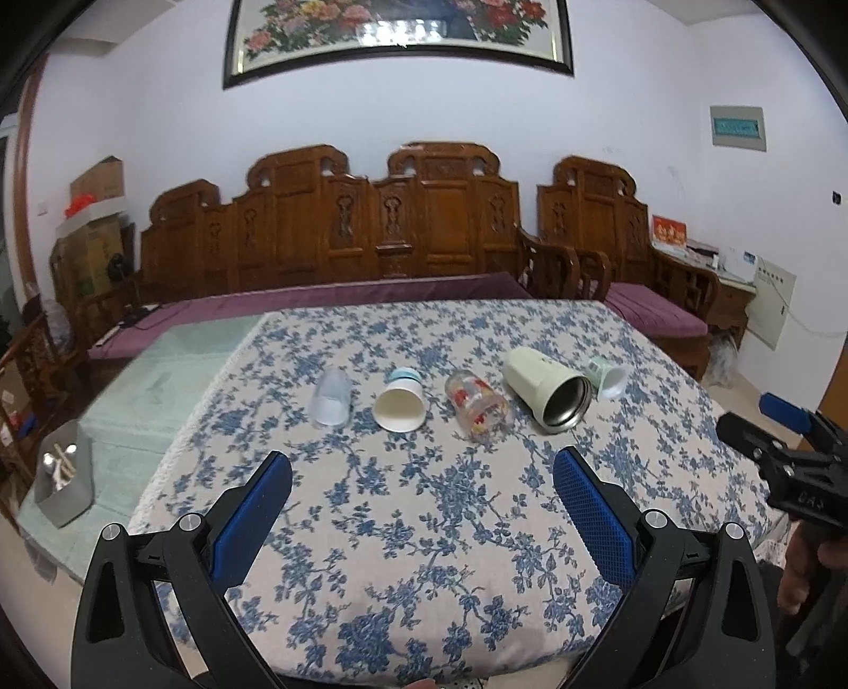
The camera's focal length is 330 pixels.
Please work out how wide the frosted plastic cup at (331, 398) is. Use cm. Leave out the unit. 5.3
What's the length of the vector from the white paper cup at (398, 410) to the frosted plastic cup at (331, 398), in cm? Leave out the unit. 9.6
